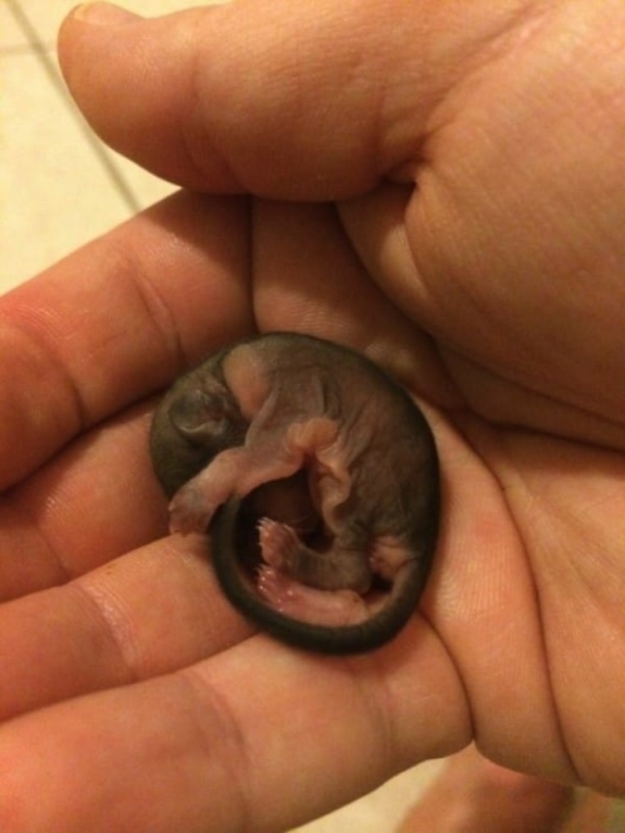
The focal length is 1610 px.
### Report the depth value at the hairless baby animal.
236 mm or so.

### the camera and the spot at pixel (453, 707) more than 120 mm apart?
Yep.

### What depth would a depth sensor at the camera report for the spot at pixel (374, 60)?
The camera is 216 mm from the spot at pixel (374, 60).

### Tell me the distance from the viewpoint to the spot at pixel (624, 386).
Its depth is about 220 mm.

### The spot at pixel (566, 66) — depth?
I'd say 205 mm.

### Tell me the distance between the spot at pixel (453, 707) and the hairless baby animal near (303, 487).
It comes to 39 mm.

